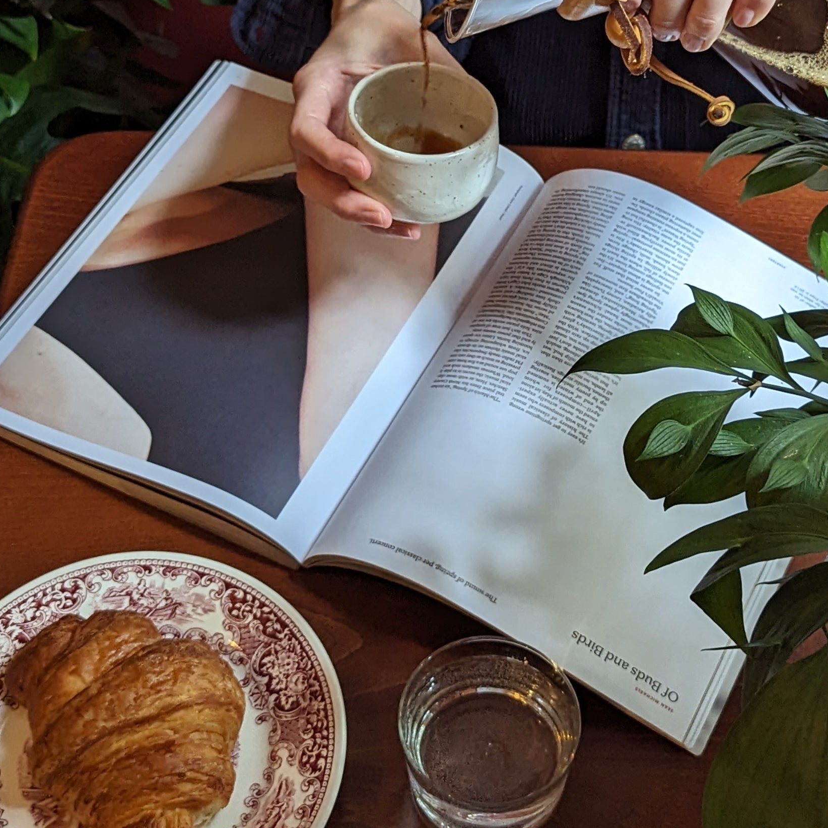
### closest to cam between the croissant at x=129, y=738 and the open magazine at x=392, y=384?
the croissant

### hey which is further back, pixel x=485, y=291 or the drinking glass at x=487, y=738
Pixel x=485, y=291, by depth.

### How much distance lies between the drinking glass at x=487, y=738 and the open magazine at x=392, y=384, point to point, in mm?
Roughly 187 mm.

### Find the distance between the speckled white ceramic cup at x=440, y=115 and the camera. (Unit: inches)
35 in, roughly.

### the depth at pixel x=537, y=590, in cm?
Pixel x=537, y=590 sits about 76 cm away.

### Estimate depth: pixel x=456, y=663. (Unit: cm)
About 75 cm.

